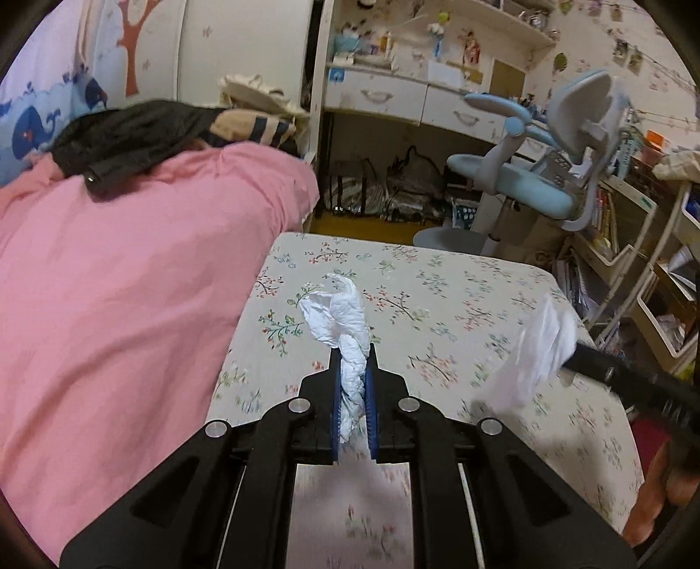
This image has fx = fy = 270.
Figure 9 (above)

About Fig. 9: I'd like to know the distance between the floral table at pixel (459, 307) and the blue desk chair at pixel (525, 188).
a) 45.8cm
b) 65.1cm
a) 45.8cm
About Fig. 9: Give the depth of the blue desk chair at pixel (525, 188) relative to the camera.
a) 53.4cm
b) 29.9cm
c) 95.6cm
a) 53.4cm
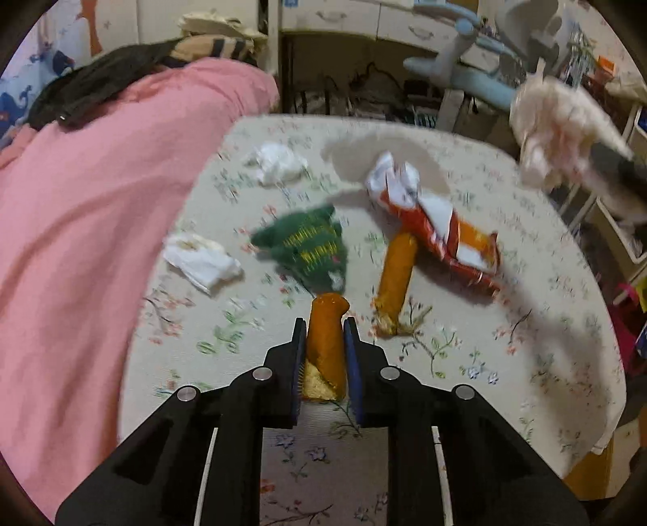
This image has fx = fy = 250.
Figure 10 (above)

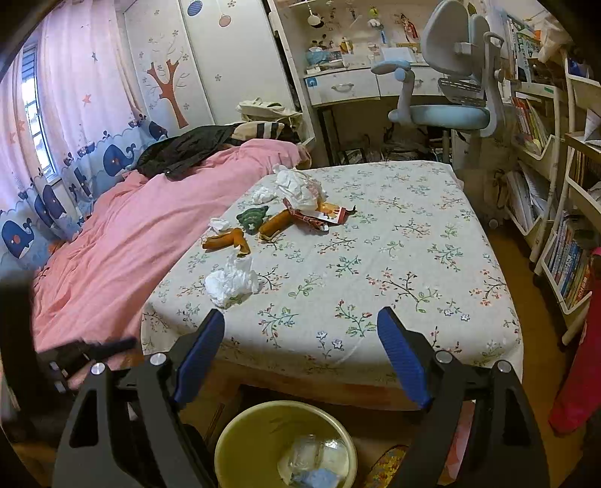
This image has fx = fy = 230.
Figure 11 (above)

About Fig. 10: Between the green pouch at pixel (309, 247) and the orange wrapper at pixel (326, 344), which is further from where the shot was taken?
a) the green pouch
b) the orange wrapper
a) the green pouch
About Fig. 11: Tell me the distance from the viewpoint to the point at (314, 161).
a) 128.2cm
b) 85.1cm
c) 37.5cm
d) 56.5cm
a) 128.2cm
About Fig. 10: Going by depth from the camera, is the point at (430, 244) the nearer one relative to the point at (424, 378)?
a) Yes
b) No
b) No
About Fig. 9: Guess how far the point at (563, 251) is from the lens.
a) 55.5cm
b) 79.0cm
b) 79.0cm
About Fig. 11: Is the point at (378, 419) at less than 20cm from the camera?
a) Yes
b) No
b) No
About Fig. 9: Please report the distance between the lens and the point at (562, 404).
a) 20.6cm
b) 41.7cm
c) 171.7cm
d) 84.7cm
a) 20.6cm
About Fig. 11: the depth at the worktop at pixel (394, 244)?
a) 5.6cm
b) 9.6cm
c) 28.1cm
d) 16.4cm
c) 28.1cm
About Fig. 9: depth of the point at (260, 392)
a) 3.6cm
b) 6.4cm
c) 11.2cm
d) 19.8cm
d) 19.8cm
